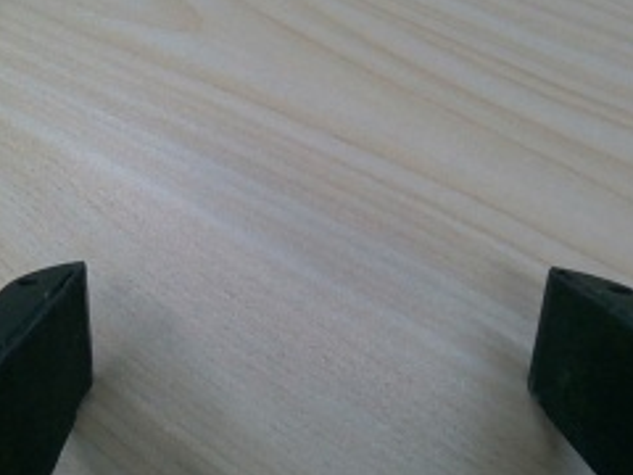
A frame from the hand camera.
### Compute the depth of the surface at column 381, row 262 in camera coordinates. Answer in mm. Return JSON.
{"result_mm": 117}

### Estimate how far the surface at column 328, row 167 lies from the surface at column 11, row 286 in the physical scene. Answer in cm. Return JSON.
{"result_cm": 7.3}

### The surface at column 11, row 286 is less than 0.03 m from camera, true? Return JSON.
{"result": false}

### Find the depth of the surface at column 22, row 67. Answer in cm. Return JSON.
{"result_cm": 13.5}

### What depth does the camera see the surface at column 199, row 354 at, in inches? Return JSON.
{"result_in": 4.1}

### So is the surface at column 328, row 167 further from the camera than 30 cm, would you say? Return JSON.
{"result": false}

